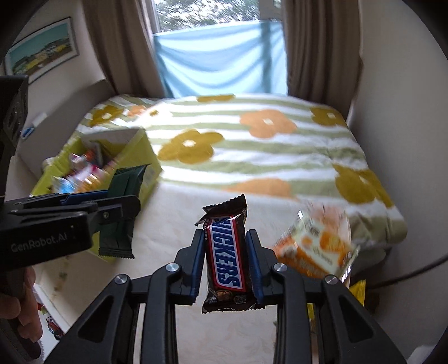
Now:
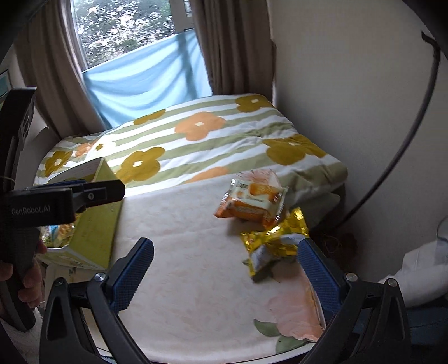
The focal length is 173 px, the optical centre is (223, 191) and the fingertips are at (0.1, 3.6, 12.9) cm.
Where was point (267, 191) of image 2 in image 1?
[339, 249]
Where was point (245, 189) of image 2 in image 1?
[315, 238]
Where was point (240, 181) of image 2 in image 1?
[311, 220]
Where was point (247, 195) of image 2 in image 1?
[315, 246]
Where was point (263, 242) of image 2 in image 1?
[311, 315]
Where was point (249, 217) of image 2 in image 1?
[307, 274]
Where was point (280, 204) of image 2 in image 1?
[346, 269]
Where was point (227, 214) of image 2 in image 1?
[282, 261]
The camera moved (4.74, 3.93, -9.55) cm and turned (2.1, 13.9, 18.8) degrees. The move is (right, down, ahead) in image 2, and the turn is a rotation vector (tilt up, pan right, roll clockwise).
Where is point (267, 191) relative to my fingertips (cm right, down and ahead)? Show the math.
In image 1: (339, 249)
Lens distortion: too large to triangulate
Depth: about 32.1 cm
Right of the camera: about 8.3 cm
Down from the camera: about -0.1 cm
Offset = (right, down, depth) - fingertips = (8.3, -0.1, 32.1) - (0.1, 3.6, 12.9) = (8.2, -3.7, 19.2) cm
Is that point where the fingertips would close? no
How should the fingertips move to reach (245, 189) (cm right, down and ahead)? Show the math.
In image 1: (315, 238)
Lens distortion: too large to triangulate
Depth: about 33.0 cm
Right of the camera = (x - centre x) * depth / focal length = (245 - 223) * 33.0 / 173 = 4.2 cm
Down from the camera = (y - centre y) * depth / focal length = (189 - 191) * 33.0 / 173 = -0.4 cm
Offset = (right, down, depth) - fingertips = (4.2, -0.4, 33.0) - (0.1, 3.6, 12.9) = (4.1, -4.0, 20.1) cm
Is that point where the fingertips would close? no
